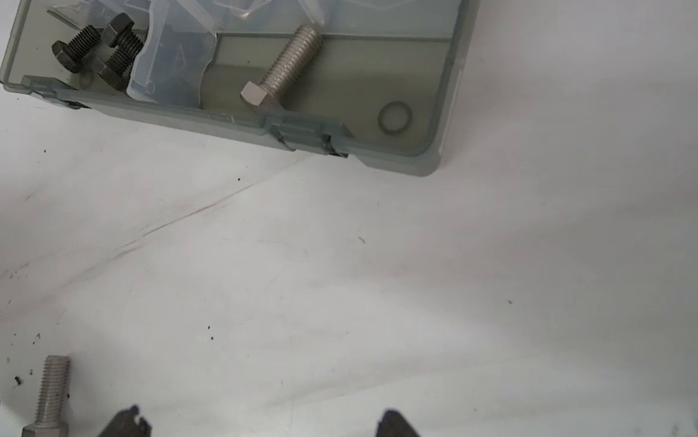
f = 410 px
Q: The organizer box located at 228,117 — depth in inches?
A: 6.8
Q: Okay, the spot at 210,47 versus the spot at 148,79: which one's closer to the camera?
A: spot at 148,79
Q: between the spot at 349,146 and the spot at 331,225 which is further from camera
A: spot at 331,225
Q: Taking 5 in as the threshold, is the spot at 101,204 beyond it from the camera? Return a boolean.
A: true
Q: Determine whether the spot at 10,216 is positioned at a distance of less than 6 in from the camera. Return a boolean.
A: false
